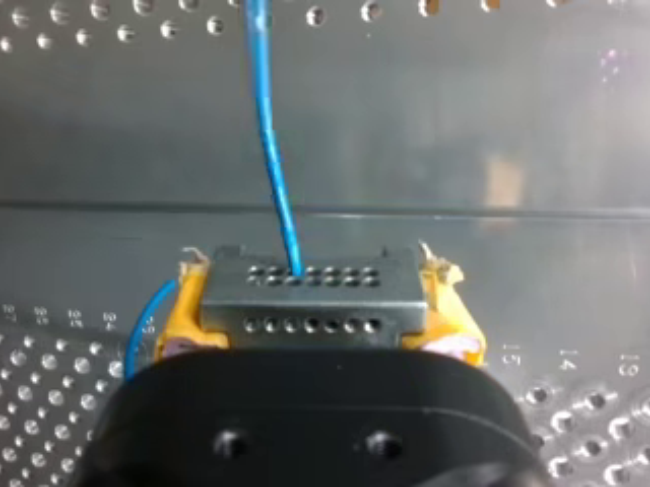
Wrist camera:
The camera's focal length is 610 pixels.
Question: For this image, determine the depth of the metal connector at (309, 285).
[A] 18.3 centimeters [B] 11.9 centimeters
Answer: B

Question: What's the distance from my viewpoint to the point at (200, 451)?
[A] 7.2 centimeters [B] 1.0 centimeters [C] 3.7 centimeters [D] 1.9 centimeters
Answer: A

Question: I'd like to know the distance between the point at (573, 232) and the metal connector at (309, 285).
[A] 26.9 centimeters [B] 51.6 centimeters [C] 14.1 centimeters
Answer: C

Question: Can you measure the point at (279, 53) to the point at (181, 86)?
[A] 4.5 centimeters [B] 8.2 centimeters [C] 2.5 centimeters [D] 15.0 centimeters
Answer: A

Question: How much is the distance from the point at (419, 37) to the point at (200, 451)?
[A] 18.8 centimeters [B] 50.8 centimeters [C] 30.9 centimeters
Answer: A

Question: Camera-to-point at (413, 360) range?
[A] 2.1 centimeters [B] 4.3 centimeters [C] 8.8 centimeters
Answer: C

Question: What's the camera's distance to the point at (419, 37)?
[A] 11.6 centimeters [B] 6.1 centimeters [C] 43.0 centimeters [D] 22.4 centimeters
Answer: D

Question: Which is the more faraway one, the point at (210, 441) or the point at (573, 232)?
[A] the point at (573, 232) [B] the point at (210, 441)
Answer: A

